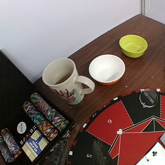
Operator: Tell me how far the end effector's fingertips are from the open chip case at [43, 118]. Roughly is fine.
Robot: 28 centimeters
